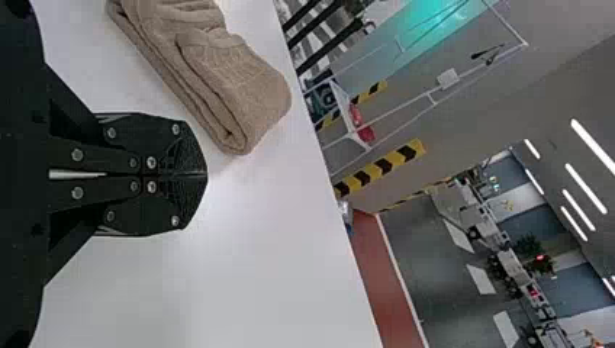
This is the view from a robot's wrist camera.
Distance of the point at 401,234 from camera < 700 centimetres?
Yes

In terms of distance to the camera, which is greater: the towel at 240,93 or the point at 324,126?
The point at 324,126

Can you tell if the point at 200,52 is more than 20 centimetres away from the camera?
Yes

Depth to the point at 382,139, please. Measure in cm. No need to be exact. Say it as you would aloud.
Two hundred twenty-five centimetres

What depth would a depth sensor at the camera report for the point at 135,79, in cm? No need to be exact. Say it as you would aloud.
Thirty-one centimetres

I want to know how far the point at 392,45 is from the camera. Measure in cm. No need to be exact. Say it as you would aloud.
Two hundred fifty-four centimetres

